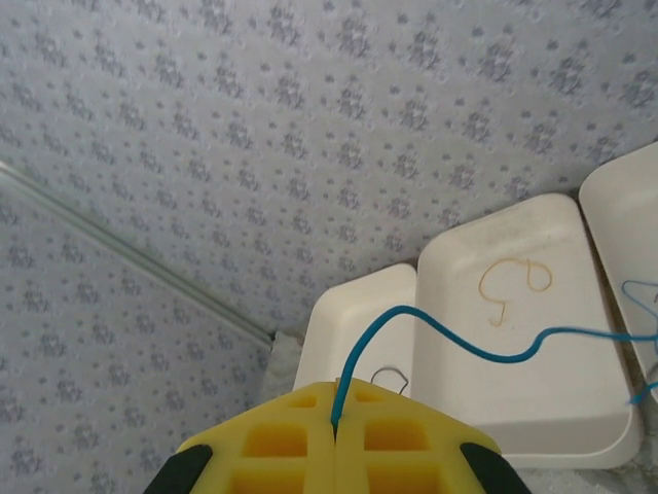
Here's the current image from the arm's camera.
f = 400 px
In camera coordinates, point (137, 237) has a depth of 86.1 centimetres.
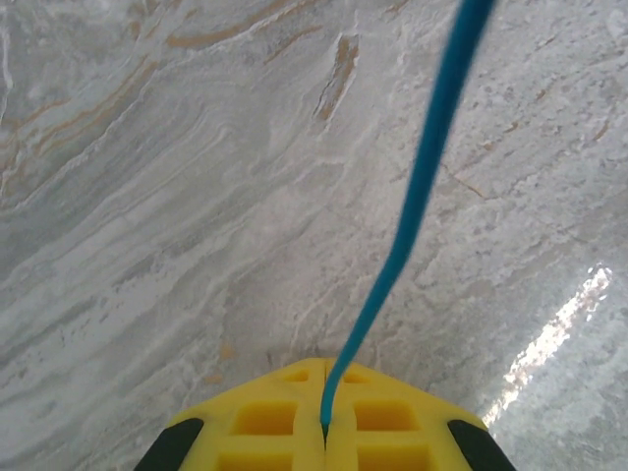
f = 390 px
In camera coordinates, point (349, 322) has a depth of 9.6 centimetres.
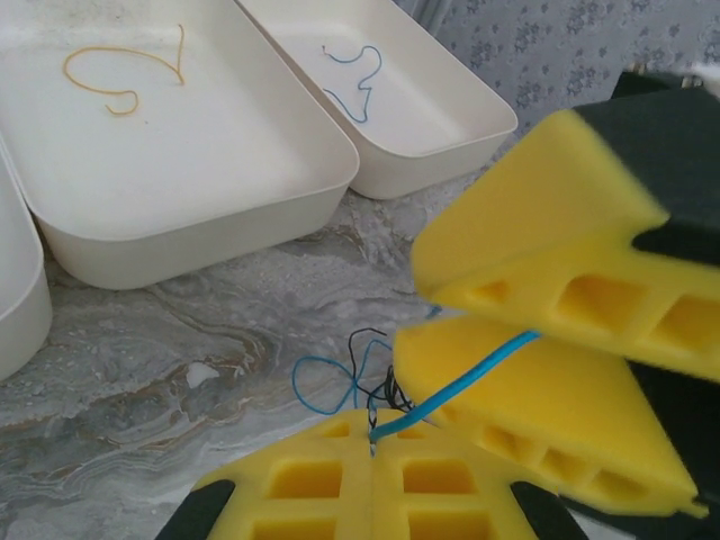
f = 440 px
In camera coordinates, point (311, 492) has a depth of 7.3 centimetres.
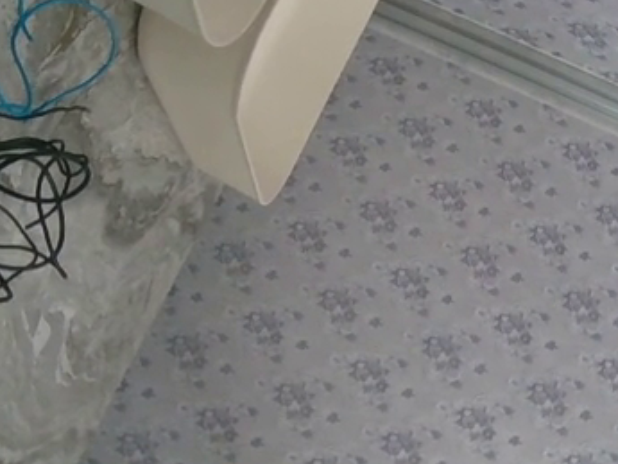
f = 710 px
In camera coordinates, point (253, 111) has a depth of 65.1 centimetres.
